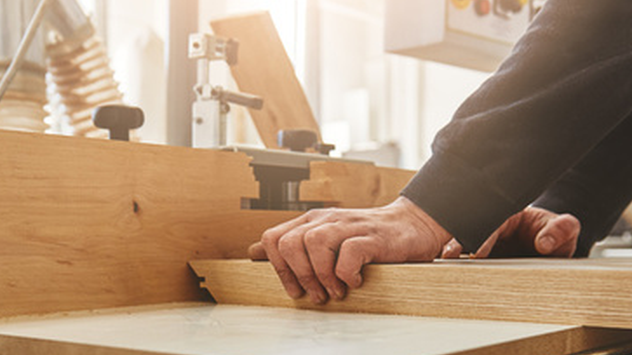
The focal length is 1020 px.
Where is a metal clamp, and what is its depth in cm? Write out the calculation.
Position in the image: (213, 93)
Edge pixels: (213, 35), (215, 147)
Span in pixels = √((215 − 213)² + (147 − 35)²) = 112 px
Real span ≈ 12.2 cm
Depth = focal length × real span ÷ span in pixels = 1020 × 12.2 ÷ 112 = 111.1 cm
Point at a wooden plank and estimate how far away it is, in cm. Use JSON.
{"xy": [262, 352], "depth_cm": 55.2}
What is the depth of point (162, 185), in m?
0.817
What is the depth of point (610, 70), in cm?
72.5
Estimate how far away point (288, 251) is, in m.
0.720
